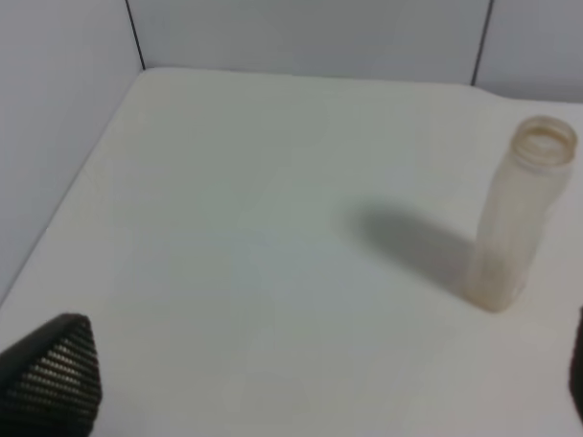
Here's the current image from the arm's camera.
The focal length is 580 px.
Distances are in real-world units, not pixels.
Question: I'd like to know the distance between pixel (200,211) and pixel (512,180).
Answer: About 265 millimeters.

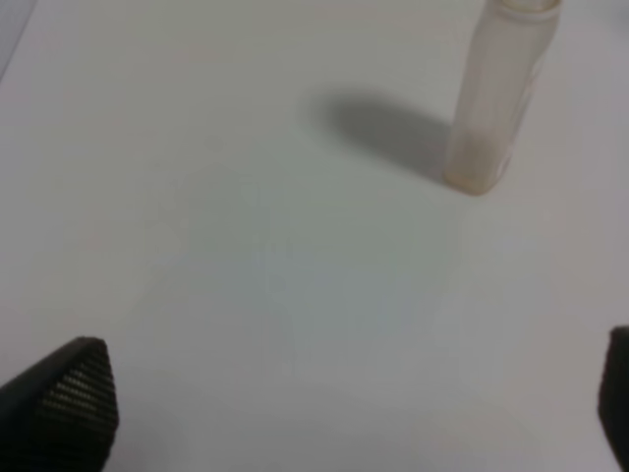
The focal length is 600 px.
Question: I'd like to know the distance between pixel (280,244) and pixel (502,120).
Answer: About 152 millimeters.

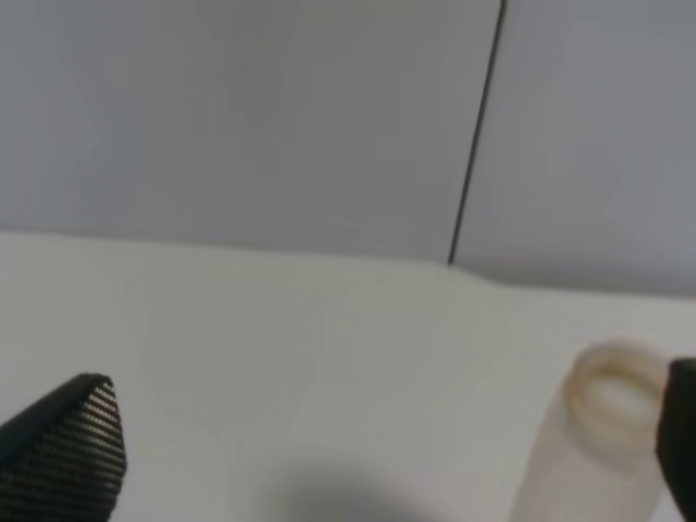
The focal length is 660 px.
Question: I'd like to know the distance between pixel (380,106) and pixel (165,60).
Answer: About 142 millimeters.

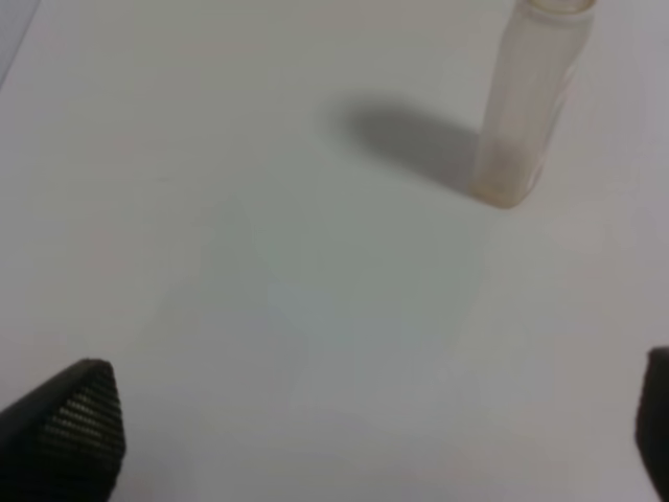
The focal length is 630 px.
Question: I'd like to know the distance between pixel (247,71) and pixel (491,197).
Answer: About 218 millimeters.

